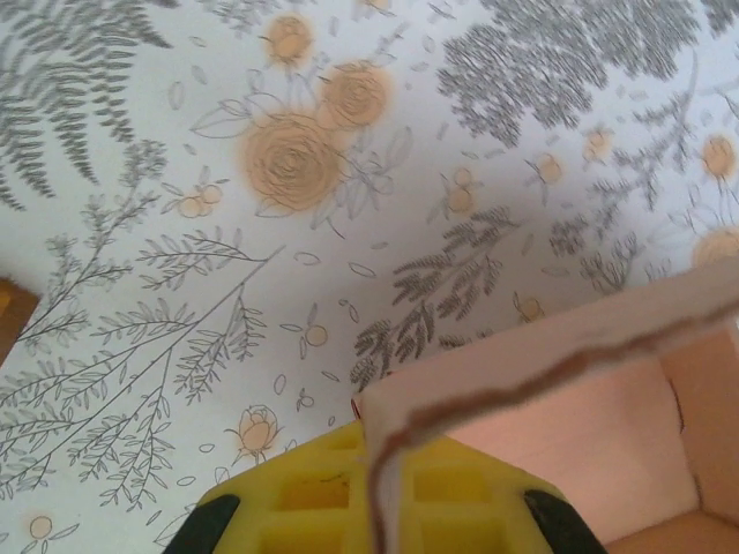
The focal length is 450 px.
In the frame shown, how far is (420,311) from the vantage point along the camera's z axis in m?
0.203

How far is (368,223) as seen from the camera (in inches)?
7.98

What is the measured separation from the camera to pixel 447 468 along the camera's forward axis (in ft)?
0.233

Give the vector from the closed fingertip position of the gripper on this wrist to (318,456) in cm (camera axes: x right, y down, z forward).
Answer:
(-1.1, -0.5, -1.9)

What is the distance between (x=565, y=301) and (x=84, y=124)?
22.8cm

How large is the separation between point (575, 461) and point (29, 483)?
0.225 meters

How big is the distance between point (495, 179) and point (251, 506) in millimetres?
185

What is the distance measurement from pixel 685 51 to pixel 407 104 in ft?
0.494

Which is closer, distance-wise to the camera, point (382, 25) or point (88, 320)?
point (88, 320)

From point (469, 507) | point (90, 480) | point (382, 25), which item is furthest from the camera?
point (382, 25)

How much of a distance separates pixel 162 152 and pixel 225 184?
3.0 centimetres

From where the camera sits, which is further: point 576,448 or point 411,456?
point 576,448

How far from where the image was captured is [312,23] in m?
0.205

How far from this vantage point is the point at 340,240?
201 millimetres

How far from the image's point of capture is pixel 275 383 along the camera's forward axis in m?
0.193

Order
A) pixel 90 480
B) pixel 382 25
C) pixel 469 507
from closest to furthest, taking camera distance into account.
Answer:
pixel 469 507 → pixel 90 480 → pixel 382 25

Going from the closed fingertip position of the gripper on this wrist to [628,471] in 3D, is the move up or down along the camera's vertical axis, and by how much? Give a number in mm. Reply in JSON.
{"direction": "down", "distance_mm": 50}

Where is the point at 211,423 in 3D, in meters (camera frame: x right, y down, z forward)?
(-0.068, 0.061, 0.189)

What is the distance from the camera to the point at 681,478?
196mm

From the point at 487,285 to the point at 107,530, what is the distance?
191 millimetres

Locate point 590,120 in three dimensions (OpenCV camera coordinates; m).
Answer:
(0.107, -0.077, 0.220)

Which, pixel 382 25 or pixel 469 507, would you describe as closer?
pixel 469 507

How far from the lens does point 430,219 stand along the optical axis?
20.6cm

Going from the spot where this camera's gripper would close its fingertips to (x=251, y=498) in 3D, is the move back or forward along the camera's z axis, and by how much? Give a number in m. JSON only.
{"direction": "back", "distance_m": 0.031}

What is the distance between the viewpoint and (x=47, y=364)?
18.2 centimetres

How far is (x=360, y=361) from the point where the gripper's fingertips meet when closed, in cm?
10.5

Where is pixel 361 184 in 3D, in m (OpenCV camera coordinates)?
(-0.005, -0.042, 0.203)
